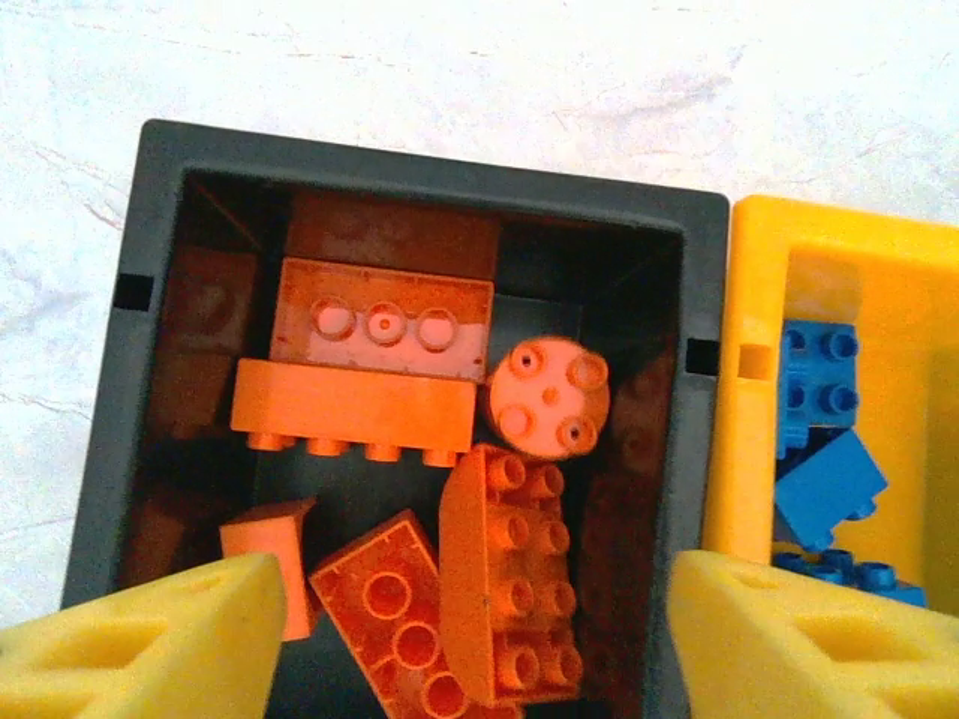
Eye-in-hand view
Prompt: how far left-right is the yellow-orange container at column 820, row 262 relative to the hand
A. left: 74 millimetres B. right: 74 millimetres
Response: B

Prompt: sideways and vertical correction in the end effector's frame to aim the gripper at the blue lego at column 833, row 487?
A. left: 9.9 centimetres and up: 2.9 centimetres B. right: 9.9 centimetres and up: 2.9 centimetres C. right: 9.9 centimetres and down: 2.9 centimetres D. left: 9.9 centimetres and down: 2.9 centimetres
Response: C

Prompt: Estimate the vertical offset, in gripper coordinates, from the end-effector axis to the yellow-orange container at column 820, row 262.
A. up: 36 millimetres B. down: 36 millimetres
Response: A

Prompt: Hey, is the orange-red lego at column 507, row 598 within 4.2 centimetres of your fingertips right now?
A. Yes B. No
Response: B

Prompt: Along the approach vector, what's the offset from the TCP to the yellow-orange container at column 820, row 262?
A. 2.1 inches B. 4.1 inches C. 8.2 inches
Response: A

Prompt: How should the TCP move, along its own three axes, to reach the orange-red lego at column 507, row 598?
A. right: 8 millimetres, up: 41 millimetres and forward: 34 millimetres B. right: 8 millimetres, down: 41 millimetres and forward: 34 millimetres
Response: B

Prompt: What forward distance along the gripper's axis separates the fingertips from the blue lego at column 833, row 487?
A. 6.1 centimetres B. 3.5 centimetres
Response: A

